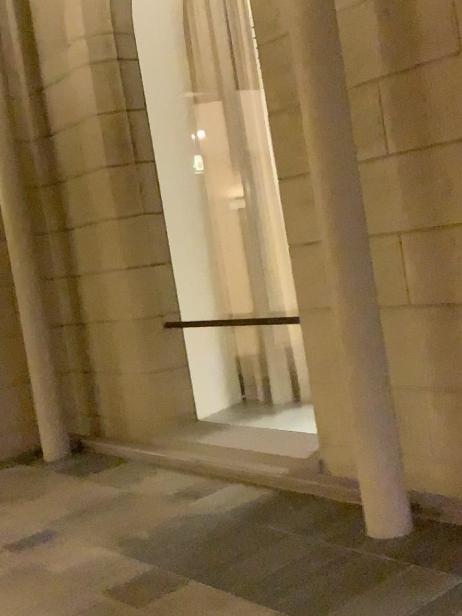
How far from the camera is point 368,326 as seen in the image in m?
3.72

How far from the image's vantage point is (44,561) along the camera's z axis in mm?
4251

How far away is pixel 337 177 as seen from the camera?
371 cm

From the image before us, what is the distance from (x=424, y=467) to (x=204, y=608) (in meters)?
1.49

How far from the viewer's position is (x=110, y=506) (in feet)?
16.2

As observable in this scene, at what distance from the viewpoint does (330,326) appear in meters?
4.62

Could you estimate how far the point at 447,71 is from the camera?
383 centimetres

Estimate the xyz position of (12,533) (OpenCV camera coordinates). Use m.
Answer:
(-1.22, 1.26, 4.74)

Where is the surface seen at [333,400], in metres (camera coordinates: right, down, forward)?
(0.59, 0.53, 4.75)

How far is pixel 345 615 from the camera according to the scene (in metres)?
3.14

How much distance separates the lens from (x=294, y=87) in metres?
4.46

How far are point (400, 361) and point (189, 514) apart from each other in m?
1.41

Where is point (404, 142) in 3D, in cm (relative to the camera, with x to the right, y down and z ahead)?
(86, -82, 409)

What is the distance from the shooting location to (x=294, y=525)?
164 inches
